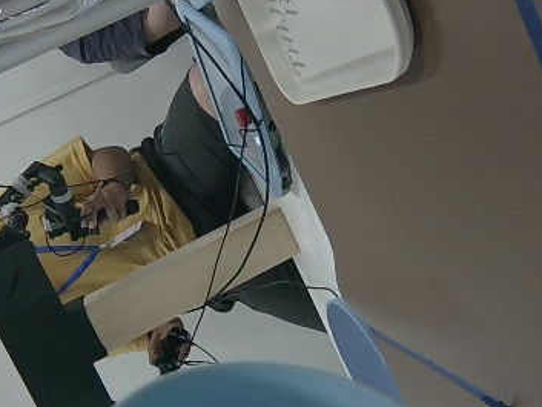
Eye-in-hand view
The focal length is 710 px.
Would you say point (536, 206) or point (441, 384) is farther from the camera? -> point (441, 384)
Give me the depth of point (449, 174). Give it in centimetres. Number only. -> 40.7
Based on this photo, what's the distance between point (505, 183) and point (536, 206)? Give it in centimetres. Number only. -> 2.1
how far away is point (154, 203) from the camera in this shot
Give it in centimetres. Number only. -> 163.3
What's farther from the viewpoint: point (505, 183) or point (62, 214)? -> point (62, 214)
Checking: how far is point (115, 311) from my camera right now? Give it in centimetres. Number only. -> 123.8
